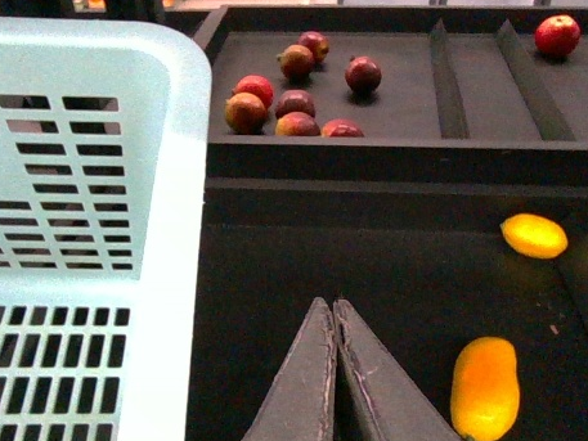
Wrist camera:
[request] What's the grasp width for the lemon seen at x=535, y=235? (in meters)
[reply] Looks like 0.056 m.
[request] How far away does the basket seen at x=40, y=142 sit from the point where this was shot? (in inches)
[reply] Its depth is about 10.2 in.
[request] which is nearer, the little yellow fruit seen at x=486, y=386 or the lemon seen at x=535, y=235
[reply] The little yellow fruit is in front.
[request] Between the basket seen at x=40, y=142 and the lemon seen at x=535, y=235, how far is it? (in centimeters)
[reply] That's roughly 63.7 cm.
